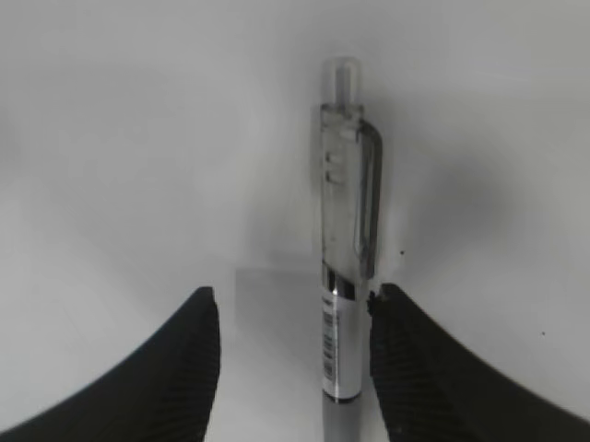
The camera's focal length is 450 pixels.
Prompt: From where this photo was taken, how far away is pixel (472, 82)?
(1) 11.1 cm
(2) 5.5 cm
(3) 1.3 cm
(4) 2.7 cm
Response: 1

Prompt: farther from camera: pixel (268, 40) or pixel (115, 291)?
(1) pixel (268, 40)
(2) pixel (115, 291)
Response: 2

Prompt: camera to pixel (34, 293) distance pls
(1) 10.2 cm
(2) 14.5 cm
Response: 2

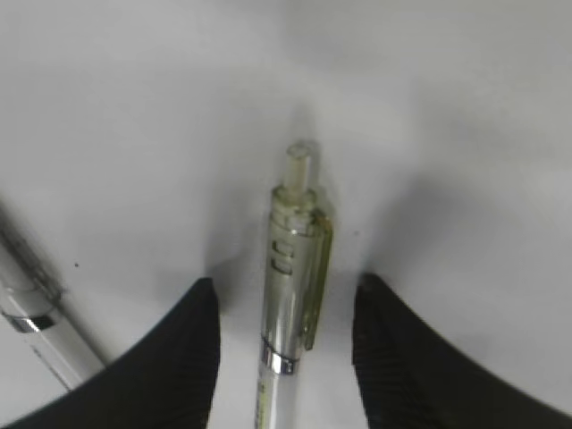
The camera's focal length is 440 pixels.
Prompt: From where this photo was taken, how far away is pixel (462, 191)?
(1) 17.1 cm
(2) 28.1 cm
(3) 10.5 cm
Response: 3

Prompt: camera to pixel (277, 203) distance pls
(1) 28.3 cm
(2) 17.0 cm
(3) 10.2 cm
(4) 47.0 cm
Response: 3

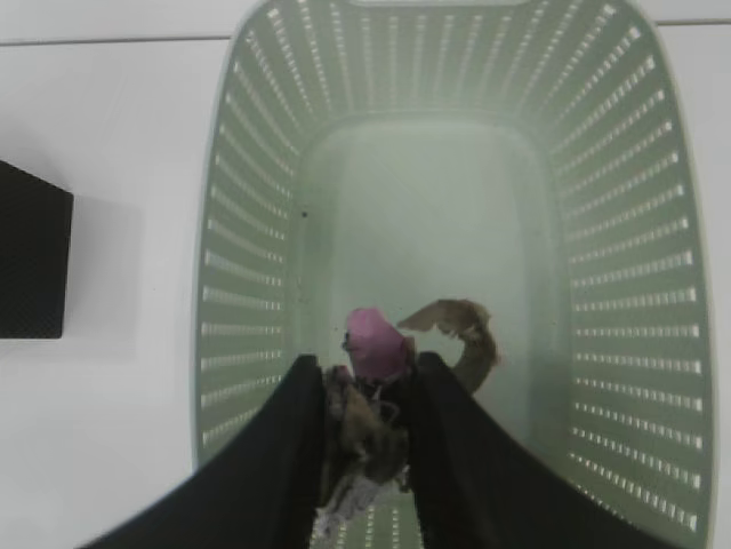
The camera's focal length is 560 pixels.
Prompt: From where this photo was taken, how far away is pixel (446, 140)?
(1) 131.6 cm
(2) 27.3 cm
(3) 12.4 cm
(4) 59.9 cm
Response: 2

Prompt: camera to pixel (489, 252) distance pls
(1) 26.3 cm
(2) 41.2 cm
Response: 1

